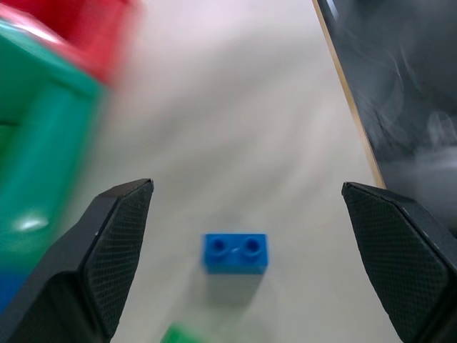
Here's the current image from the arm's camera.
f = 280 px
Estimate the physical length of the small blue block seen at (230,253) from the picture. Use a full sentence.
In the real world, the longest dimension of the small blue block seen at (230,253) is about 3.3 cm.
